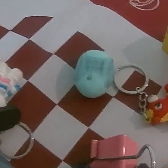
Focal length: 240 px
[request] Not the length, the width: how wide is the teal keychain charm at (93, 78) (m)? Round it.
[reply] It's about 0.03 m across.
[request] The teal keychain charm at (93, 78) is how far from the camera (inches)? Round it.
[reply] The camera is 7 in from the teal keychain charm at (93, 78).
